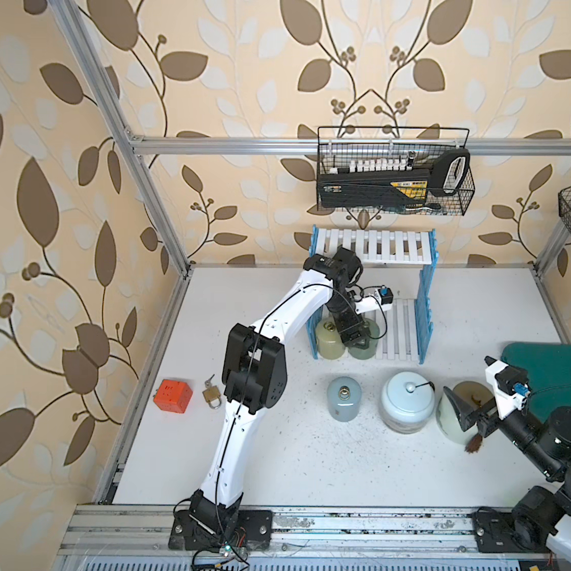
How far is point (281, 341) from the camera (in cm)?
59.3
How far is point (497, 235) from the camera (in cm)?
116.3
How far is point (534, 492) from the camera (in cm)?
68.8
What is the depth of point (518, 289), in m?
1.19
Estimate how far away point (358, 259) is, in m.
0.83
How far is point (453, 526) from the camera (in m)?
0.76
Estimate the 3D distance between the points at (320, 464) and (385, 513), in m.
0.17
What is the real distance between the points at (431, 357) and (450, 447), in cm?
23.9
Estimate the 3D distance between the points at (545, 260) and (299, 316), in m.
0.95
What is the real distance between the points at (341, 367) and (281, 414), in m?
0.20
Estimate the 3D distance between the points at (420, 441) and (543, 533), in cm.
29.1
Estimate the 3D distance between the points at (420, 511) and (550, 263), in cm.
88.2
